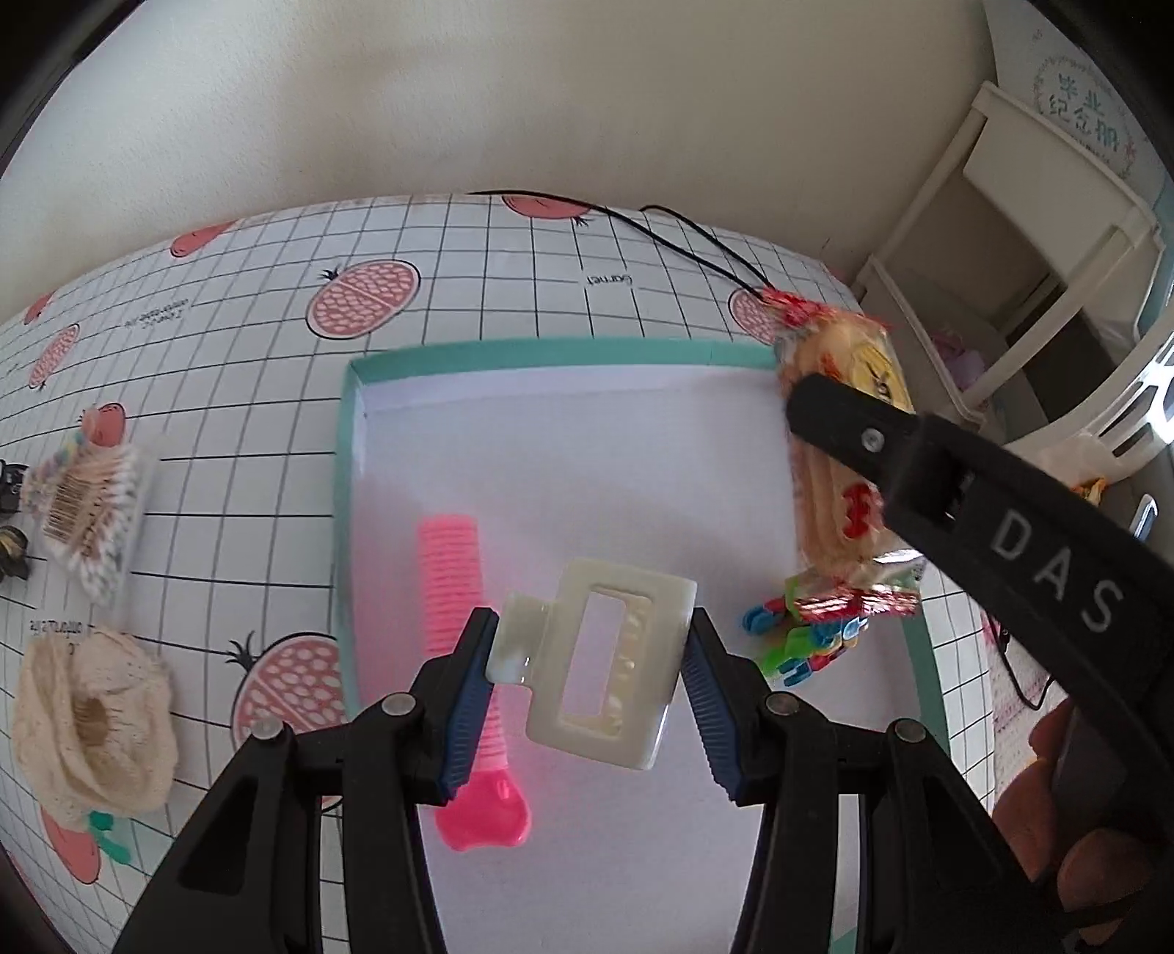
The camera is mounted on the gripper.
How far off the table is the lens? 16.6 cm.
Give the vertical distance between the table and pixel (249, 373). 0.0 cm.
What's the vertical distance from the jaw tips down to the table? 3.5 cm.
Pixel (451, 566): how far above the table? 2.5 cm.
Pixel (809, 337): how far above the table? 9.5 cm.
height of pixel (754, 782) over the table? 9.8 cm.
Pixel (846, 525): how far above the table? 8.2 cm.
